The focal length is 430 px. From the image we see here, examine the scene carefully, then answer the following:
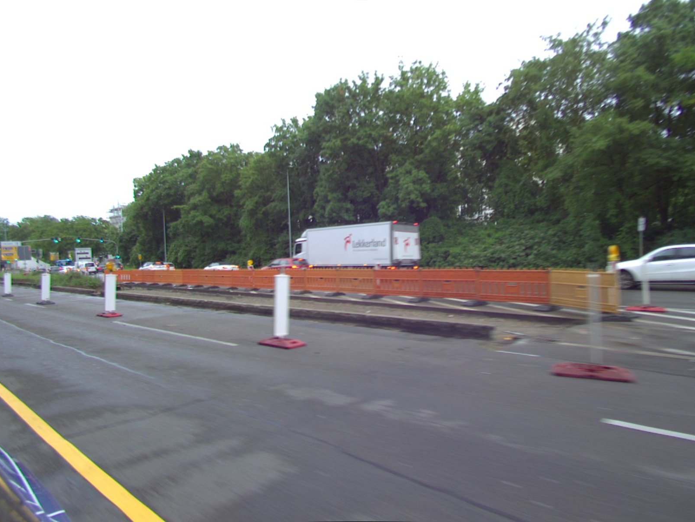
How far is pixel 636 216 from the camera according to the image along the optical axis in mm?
22144

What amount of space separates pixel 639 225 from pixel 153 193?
2426 inches

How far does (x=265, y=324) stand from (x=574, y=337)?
680 cm

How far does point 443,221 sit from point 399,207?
399 cm

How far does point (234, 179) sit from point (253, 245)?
39.7ft

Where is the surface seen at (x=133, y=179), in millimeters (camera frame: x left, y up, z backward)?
(34807, 12814, -72004)

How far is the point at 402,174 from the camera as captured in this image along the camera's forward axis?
31305mm

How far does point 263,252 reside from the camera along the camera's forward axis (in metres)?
47.4

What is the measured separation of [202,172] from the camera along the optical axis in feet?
178

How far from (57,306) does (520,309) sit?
1722 centimetres

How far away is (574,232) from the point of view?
79.7 ft

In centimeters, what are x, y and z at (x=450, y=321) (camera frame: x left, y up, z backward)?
(-271, -155, -1130)

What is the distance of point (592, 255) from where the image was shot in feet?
73.5

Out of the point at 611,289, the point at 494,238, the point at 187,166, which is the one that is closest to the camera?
the point at 611,289

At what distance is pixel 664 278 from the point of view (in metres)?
16.3

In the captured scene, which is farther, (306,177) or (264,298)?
(306,177)

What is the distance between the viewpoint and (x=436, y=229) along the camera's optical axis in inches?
1229

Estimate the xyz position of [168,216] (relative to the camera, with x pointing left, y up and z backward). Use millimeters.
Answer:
(30301, 7264, -74667)

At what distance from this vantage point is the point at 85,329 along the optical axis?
10725 mm

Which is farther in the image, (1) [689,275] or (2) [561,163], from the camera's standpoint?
(2) [561,163]

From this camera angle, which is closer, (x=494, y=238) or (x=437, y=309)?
(x=437, y=309)

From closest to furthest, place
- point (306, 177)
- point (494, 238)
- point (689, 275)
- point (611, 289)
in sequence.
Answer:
point (611, 289), point (689, 275), point (494, 238), point (306, 177)

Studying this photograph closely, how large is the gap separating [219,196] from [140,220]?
26.5 metres
